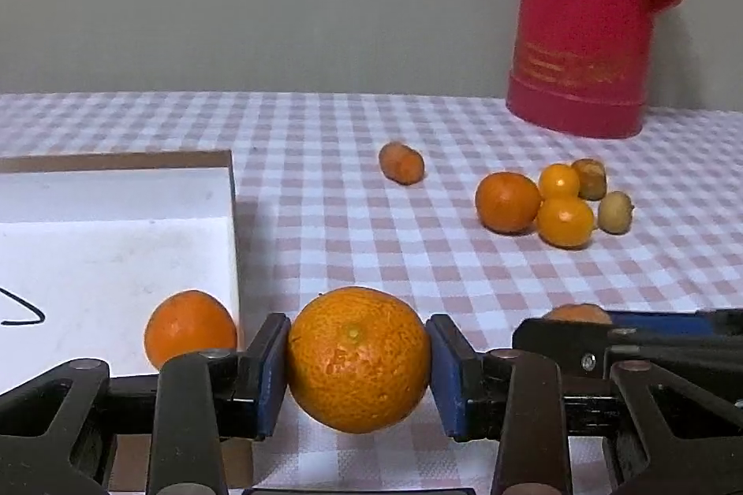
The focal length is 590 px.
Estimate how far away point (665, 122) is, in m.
0.62
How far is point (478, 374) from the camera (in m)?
0.11
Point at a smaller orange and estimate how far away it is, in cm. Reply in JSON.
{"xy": [563, 223], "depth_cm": 34.4}
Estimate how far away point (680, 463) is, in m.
0.06
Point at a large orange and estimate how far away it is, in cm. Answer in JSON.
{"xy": [357, 347], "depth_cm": 13.0}
